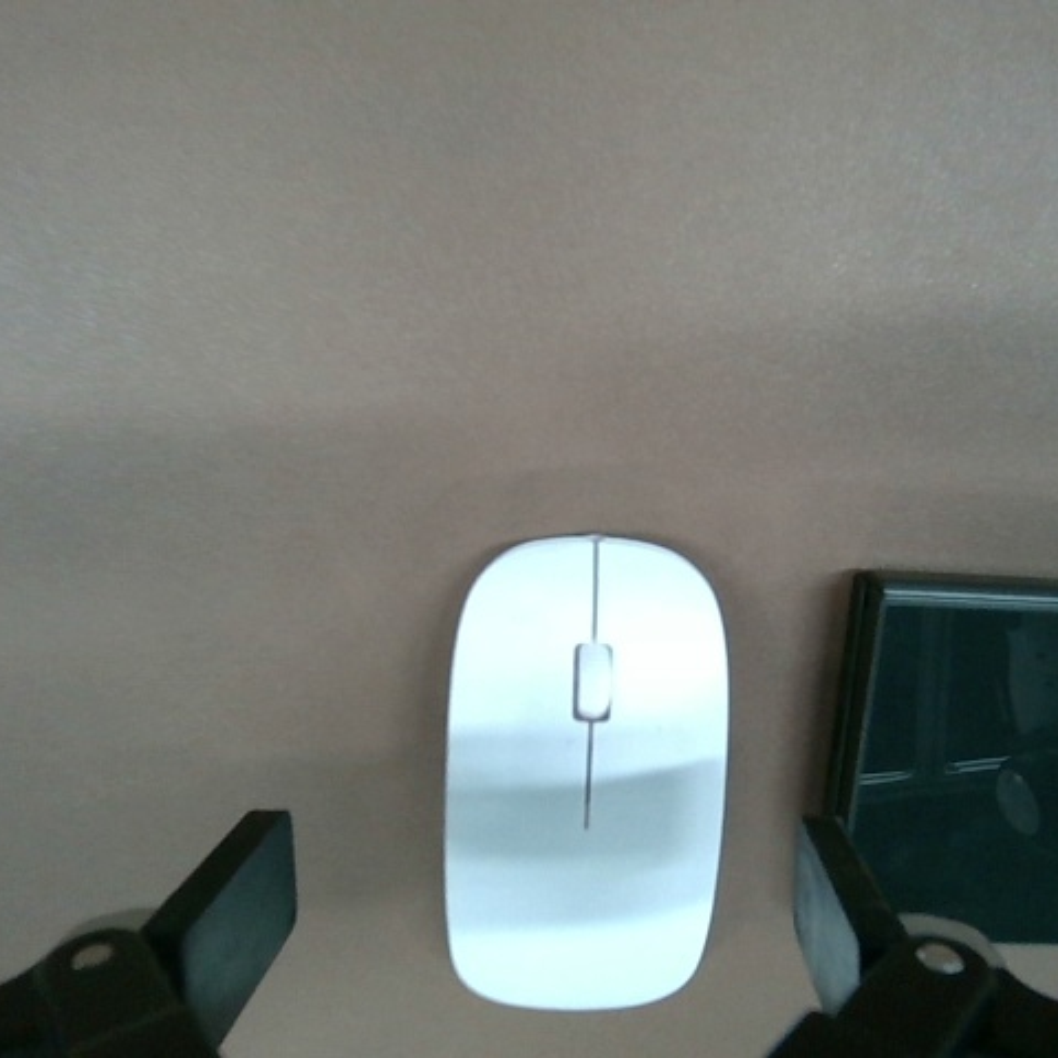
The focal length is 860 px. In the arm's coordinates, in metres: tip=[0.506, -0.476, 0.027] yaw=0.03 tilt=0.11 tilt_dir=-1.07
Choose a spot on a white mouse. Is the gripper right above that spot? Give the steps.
White mouse: at (587, 772)
Going straight down, the gripper lands at: (544, 845)
Error right in the image ≈ 0.009 m
Error up in the image ≈ 0.016 m
Image right, in the arm's axes = (cos(yaw), sin(yaw)) = (cos(0.03), sin(0.03)) = (1.000, 0.030)
Image up, in the arm's axes = (-sin(yaw), cos(yaw)) = (-0.030, 1.000)
Move = error right × image right + error up × image up = 0.009 × (1.000, 0.030) + 0.016 × (-0.030, 1.000) = (0.009, 0.016) m
Goal = tip + move = (0.506, -0.476) + (0.009, 0.016) = (0.515, -0.460) m
Length of the move = √(0.009² + 0.016²) = 0.018 m
Lined up (within 0.02 m)? 0.018 < 0.02, so yes
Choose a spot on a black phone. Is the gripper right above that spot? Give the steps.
Black phone: at (1021, 752)
Going straight down, the gripper lands at: (544, 845)
Error right in the image ≈ 0.104 m
Error up in the image ≈ 0.009 m
Image right, in the arm's axes = (cos(yaw), sin(yaw)) = (cos(0.03), sin(0.03)) = (1.000, 0.030)
Image up, in the arm's axes = (-sin(yaw), cos(yaw)) = (-0.030, 1.000)
Move = error right × image right + error up × image up = 0.104 × (1.000, 0.030) + 0.009 × (-0.030, 1.000) = (0.104, 0.012) m
Goal = tip + move = (0.506, -0.476) + (0.104, 0.012) = (0.610, -0.464) m
Length of the move = √(0.104² + 0.012²) = 0.105 m
Lined up (within 0.02 m)? 0.105 ≥ 0.02, so no
